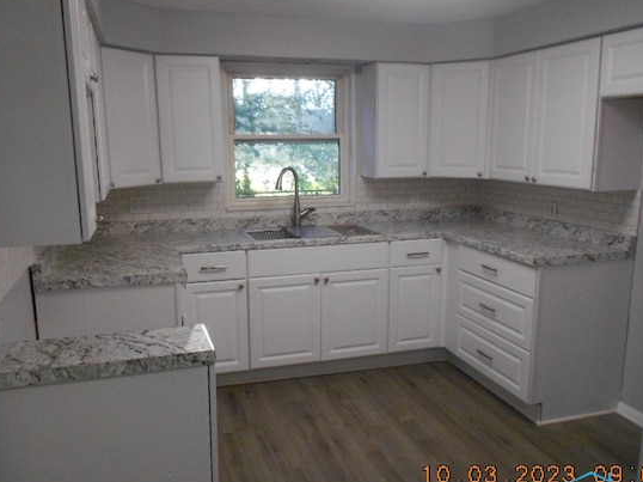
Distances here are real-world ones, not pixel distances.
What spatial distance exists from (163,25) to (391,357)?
2.54 meters

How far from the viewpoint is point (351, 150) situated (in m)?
4.01

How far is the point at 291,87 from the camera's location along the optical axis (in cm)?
384

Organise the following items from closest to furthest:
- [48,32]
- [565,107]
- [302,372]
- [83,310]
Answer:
[48,32] < [83,310] < [565,107] < [302,372]

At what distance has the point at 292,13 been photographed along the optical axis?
10.8 ft

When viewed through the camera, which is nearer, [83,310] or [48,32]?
[48,32]

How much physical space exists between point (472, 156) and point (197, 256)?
1921 millimetres

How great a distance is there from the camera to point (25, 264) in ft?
7.42

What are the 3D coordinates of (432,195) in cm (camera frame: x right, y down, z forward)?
(85, -35, 423)

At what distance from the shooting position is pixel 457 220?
4.16m

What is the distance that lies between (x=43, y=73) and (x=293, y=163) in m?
2.67

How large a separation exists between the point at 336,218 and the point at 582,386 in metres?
1.92

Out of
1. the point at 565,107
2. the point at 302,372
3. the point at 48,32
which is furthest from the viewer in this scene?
the point at 302,372

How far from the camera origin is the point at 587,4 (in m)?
2.80

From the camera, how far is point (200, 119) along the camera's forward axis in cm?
334

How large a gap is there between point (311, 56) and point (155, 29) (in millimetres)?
959

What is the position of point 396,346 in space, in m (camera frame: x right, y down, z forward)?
(0.50, 0.71, 3.68)

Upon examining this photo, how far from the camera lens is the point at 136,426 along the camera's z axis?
4.74 feet

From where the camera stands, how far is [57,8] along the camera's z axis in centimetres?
129

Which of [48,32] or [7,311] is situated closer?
[48,32]

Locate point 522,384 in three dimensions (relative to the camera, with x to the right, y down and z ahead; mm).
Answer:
(1087, 775, 2974)

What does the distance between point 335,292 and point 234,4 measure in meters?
1.80
